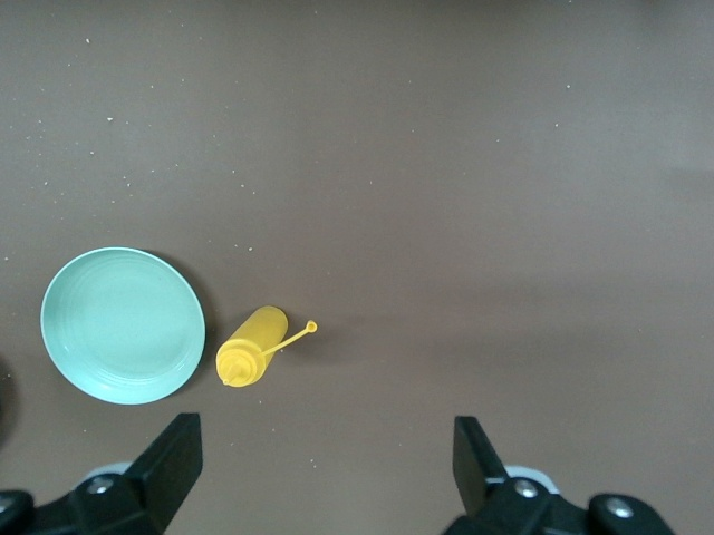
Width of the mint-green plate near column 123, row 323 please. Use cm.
It's about 19.7 cm across.
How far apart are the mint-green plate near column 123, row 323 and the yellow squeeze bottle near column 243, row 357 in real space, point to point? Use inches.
About 9.3 in apart.
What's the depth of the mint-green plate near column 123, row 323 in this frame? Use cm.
It's about 54.2 cm away.
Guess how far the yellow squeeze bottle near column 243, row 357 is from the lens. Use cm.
Roughly 40.3 cm from the viewpoint.
